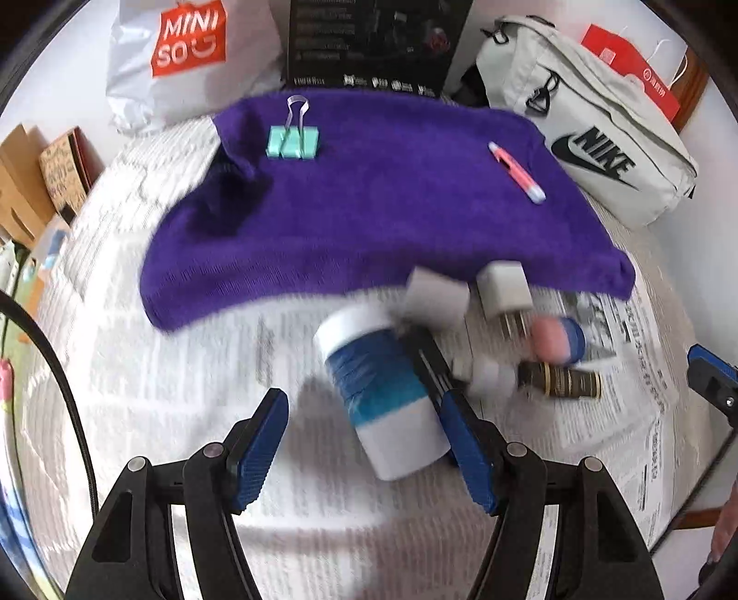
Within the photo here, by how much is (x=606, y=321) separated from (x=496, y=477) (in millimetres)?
221

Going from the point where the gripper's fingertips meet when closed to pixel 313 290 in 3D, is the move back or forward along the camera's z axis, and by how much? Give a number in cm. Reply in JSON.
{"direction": "forward", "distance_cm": 2.4}

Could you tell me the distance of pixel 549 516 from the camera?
0.374 feet

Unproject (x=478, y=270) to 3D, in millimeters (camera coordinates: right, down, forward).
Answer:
(68, -30, 158)

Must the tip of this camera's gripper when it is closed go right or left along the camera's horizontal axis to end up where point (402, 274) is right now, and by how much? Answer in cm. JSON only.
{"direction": "right", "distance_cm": 2.1}

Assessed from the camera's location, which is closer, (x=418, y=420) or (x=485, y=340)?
(x=418, y=420)

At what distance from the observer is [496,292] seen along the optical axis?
5.94 inches

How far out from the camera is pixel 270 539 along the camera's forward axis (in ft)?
0.326

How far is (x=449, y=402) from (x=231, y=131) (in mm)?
237

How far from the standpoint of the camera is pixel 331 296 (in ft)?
0.527

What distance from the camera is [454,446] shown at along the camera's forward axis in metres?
0.094

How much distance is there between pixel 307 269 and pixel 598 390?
0.689 feet

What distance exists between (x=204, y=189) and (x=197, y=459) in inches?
5.62

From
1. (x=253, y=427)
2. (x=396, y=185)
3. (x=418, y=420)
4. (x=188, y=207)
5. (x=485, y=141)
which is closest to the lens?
(x=253, y=427)

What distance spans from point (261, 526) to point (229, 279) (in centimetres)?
12.5

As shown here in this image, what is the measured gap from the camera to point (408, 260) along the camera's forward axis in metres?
0.144

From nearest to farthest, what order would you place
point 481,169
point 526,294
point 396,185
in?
point 526,294 → point 396,185 → point 481,169

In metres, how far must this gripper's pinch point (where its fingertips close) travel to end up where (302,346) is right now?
0.042

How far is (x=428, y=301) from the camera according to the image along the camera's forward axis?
0.459 ft

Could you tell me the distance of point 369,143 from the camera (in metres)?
0.222

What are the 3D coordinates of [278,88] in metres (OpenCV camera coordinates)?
(-0.114, -0.305, 0.267)

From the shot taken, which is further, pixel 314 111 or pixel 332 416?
pixel 314 111

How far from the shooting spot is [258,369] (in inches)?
5.45

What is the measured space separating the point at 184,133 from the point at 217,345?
0.896ft

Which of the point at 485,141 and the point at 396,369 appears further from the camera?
the point at 485,141

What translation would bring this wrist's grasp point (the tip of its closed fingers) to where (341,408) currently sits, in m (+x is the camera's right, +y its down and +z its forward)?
(-0.011, 0.009, 0.005)

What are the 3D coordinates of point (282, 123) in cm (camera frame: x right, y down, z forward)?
(-7.9, -18.8, 21.4)
